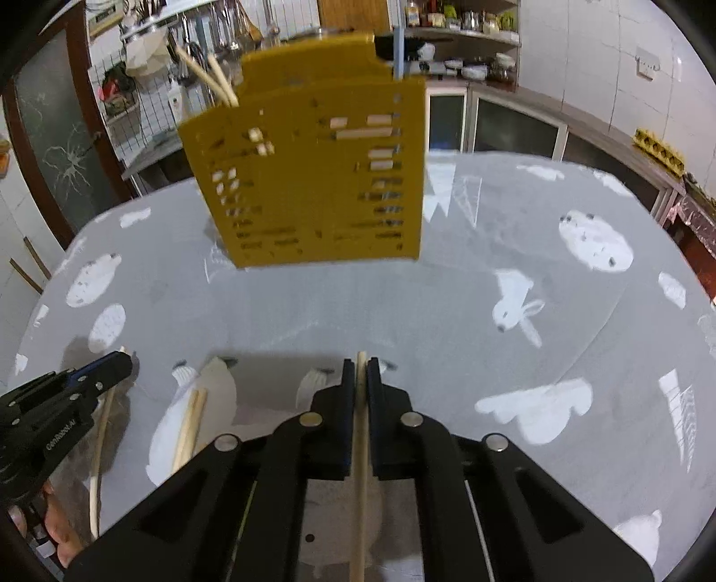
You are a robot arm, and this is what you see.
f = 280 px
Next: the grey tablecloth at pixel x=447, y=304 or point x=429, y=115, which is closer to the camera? the grey tablecloth at pixel x=447, y=304
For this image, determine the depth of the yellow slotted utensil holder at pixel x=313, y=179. around 15.9 cm
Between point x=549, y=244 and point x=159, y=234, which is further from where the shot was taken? point x=159, y=234
